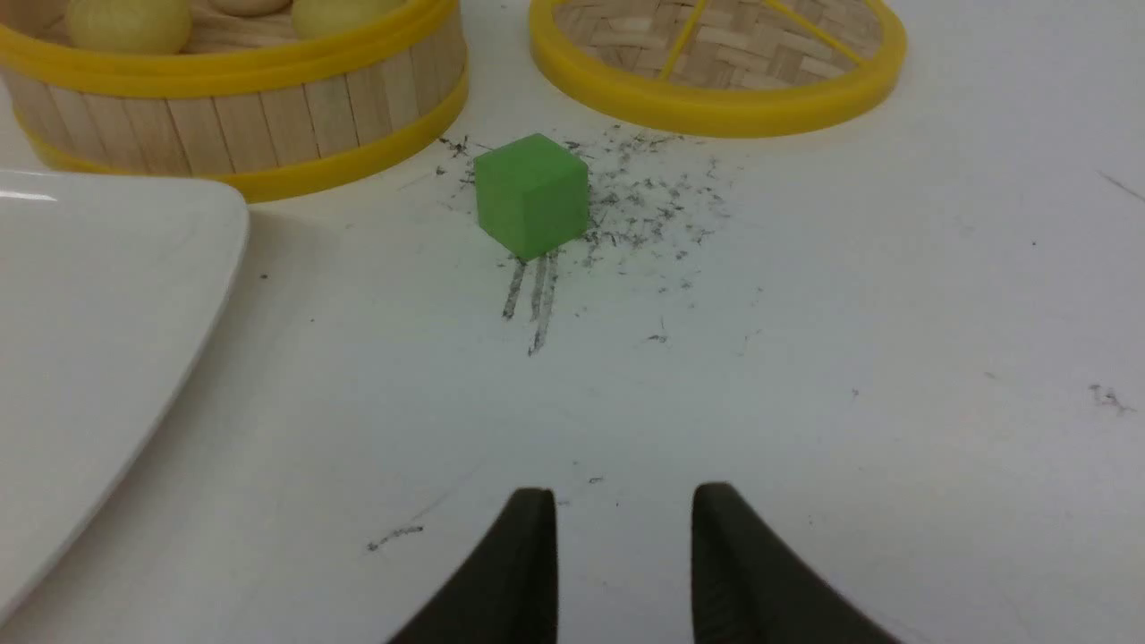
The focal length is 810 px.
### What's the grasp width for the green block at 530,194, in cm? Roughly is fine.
5 cm.

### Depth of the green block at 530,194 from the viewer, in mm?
320 mm.

